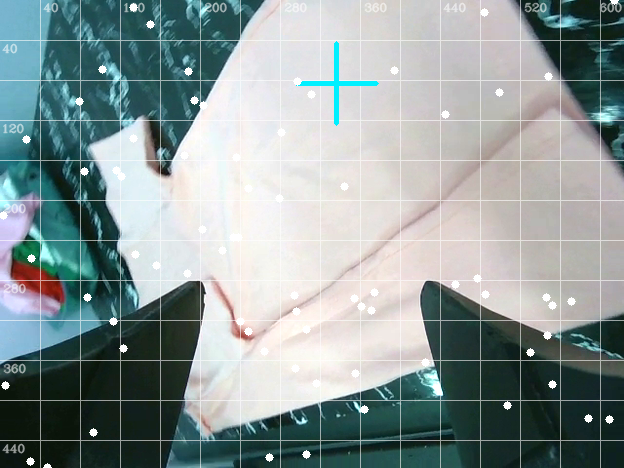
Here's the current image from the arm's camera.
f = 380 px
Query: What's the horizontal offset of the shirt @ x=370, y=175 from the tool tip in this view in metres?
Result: right: 0.046 meters
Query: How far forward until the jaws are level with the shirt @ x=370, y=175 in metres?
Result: about 0.154 meters
